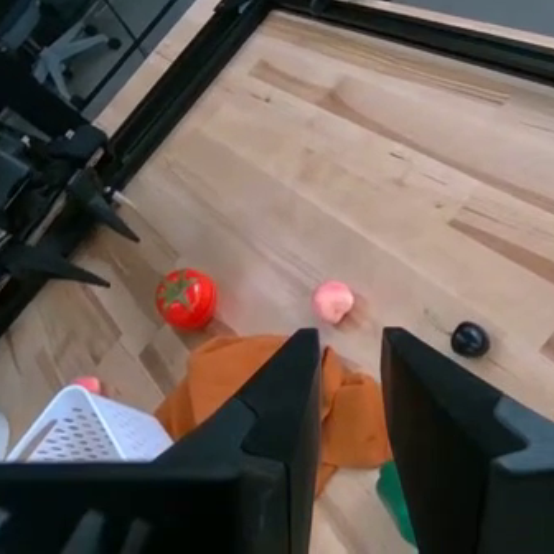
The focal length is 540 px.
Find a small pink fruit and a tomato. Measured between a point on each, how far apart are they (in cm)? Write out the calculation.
Small pink fruit: pixel (333, 297), depth ≈ 41.8 cm
Tomato: pixel (187, 295), depth ≈ 47.0 cm
Gap across the image ≈ 12.6 cm
Depth gap = 47.0 - 41.8 = 5.2 cm
Total distance = √(gap across the image² + depth gap²) = √(12.6² + 5.2²) = 13.6 cm
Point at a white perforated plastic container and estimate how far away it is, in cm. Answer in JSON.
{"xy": [117, 429], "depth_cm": 37.8}
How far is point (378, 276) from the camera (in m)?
0.43
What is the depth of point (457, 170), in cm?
43.6
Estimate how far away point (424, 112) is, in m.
0.48
